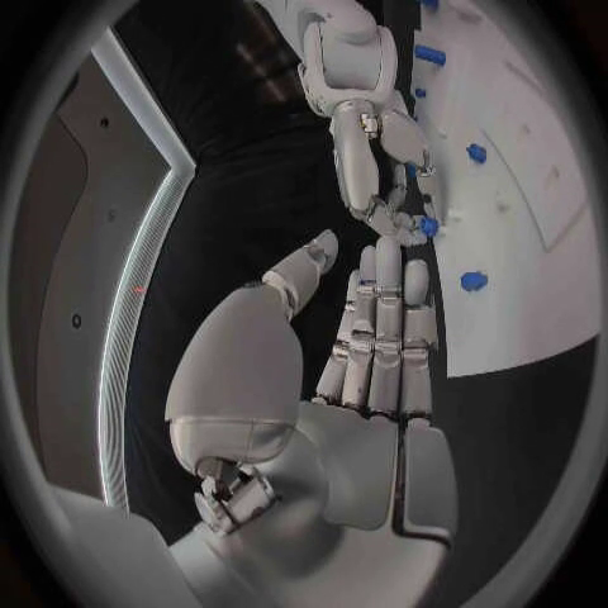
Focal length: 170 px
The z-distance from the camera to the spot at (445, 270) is 19.3cm.
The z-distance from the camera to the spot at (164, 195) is 112.8cm.
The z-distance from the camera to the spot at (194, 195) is 122.2cm.
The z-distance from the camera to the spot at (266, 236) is 84.5cm.
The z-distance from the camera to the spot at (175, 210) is 125.0cm.
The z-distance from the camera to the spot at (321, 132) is 97.9cm.
